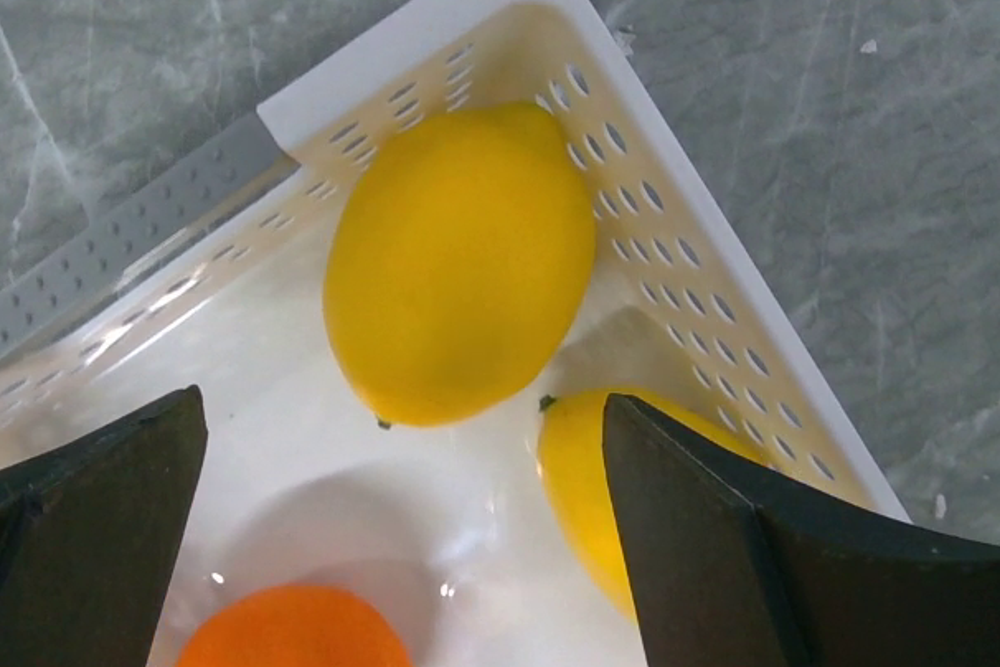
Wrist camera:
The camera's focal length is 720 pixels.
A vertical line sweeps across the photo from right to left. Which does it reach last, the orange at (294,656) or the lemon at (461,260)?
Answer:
the orange
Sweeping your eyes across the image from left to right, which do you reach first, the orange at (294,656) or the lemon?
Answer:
the orange
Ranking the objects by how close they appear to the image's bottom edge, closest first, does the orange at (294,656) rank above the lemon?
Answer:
yes
